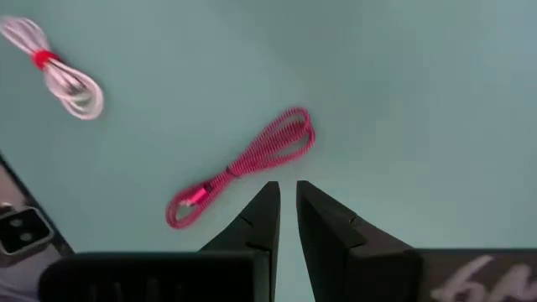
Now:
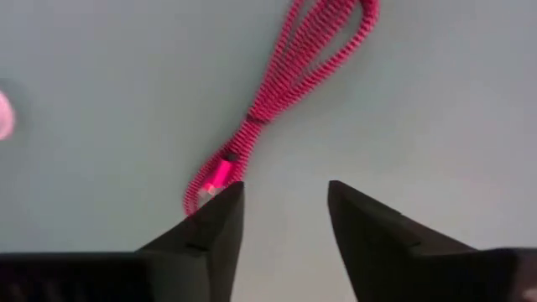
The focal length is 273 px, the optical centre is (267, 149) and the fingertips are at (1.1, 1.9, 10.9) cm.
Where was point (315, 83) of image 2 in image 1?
[272, 165]
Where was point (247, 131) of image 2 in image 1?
[223, 176]
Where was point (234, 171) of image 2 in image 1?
[206, 197]
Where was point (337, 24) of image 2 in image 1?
[293, 139]
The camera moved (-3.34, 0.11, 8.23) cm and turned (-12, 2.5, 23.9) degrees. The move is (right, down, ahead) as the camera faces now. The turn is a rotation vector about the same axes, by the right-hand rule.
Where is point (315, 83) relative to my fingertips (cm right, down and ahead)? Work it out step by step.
In image 1: (272, 165)
Lens distortion: small
Corrected for the turn = (272, 165) rotated by (12, -2.5, -23.9) degrees = (255, 108)
Shift in x = 255 − 315 = -60 px
Pixels from centre = 255 − 267 = -12 px
Depth = (focal length × move right − pixels from centre × move ahead) / shift = (273 × (-3.34) − (-12) × 8.23) / (-60) = (-911.82 − (-98.76)) / (-60) = -813.06 / (-60) = 13.6 cm
Right of the camera = (x − centre x) × depth / focal length = (315 − 267) × 13.6 / 273 = 2.4 cm
Down from the camera = (y − centre y) × depth / focal length = (83 − 149) × 13.6 / 273 = -3.3 cm
Offset = (right, down, depth) − fingertips = (2.4, -3.3, 13.6) − (1.1, 1.9, 10.9) = (1.3, -5.2, 2.7) cm
Between the fingers? no
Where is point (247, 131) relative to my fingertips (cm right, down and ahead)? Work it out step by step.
In image 1: (223, 176)
Lens distortion: small
Corrected for the turn = (223, 176) rotated by (12, -2.5, -23.9) degrees = (214, 138)
Shift in x = 214 − 247 = -33 px
Pixels from centre = 214 − 267 = -53 px
Depth = (focal length × move right − pixels from centre × move ahead) / shift = (273 × (-3.34) − (-53) × 8.23) / (-33) = (-911.82 − (-436.19)) / (-33) = -475.63 / (-33) = 14.4 cm
Right of the camera = (x − centre x) × depth / focal length = (247 − 267) × 14.4 / 273 = -1.1 cm
Down from the camera = (y − centre y) × depth / focal length = (131 − 149) × 14.4 / 273 = -0.9 cm
Offset = (right, down, depth) − fingertips = (-1.1, -0.9, 14.4) − (1.1, 1.9, 10.9) = (-2.2, -2.8, 3.5) cm
Between the fingers? no
